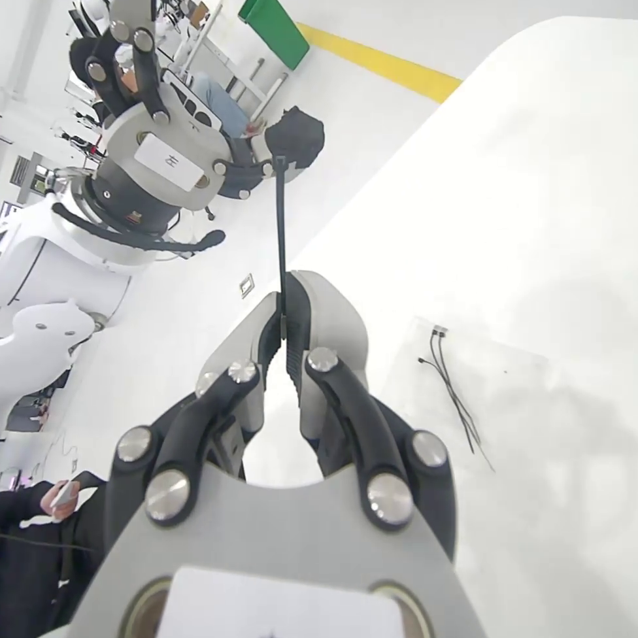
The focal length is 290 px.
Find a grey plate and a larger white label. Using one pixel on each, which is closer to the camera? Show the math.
Grey plate: at (129, 134), depth ≈ 16.6 cm
Larger white label: at (282, 621), depth ≈ 4.3 cm
Comparison: 4.3 < 16.6
Answer: larger white label
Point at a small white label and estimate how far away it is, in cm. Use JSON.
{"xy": [167, 161], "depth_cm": 18.1}
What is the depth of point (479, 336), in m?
0.251
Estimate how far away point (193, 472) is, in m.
0.062
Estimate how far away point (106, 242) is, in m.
0.203
